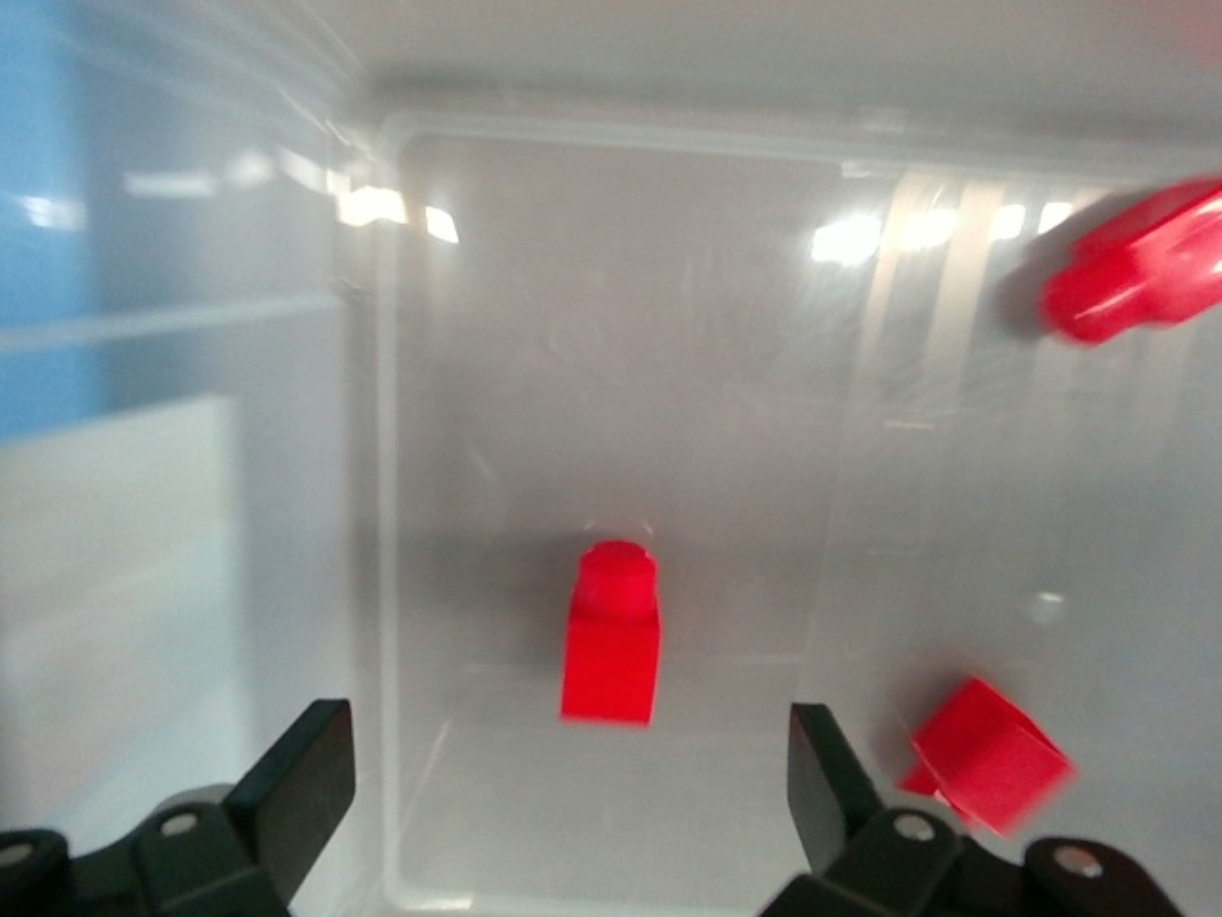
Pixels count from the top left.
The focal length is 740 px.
Q1. Find the true width of the red block near (613, 650). (in centimeters) Number only.
A1. 2.9

Q2. Need depth of the red block near (613, 650) from the camera. (in centimeters) Number only.
A2. 24.2

Q3. Give an estimate of the overall length of the red block near (613, 650). (in centimeters) Number only.
A3. 6.0

